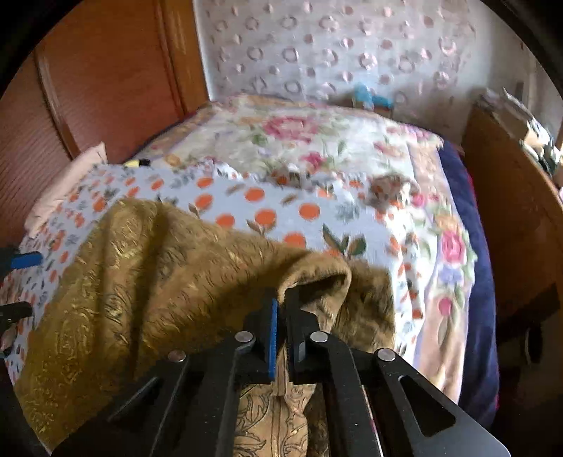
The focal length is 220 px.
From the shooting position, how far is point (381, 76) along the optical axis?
4.065ft

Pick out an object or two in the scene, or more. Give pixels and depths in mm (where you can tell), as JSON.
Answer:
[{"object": "bed", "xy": [317, 148], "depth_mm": 813}, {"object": "olive-gold cloth", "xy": [148, 292]}]

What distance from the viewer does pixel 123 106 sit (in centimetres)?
68.0

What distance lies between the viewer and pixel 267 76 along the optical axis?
60.76 inches

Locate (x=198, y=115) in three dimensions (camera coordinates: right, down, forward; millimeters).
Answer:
(-472, -703, 1026)

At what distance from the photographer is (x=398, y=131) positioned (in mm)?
906

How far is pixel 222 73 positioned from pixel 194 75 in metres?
0.28

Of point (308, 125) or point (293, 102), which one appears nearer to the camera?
point (308, 125)

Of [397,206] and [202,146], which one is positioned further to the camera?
[202,146]

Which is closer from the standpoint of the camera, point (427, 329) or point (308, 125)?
point (427, 329)

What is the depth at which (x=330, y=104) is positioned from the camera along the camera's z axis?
5.268 feet

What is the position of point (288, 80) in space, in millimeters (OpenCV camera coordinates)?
(56, -1377, 1532)

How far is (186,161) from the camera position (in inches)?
30.71

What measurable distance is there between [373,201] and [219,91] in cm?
202.8

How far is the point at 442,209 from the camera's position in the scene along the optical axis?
1.936 ft

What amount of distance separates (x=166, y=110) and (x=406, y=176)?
1239 millimetres

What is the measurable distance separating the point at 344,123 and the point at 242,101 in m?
0.63

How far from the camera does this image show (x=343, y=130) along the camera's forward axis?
898 millimetres
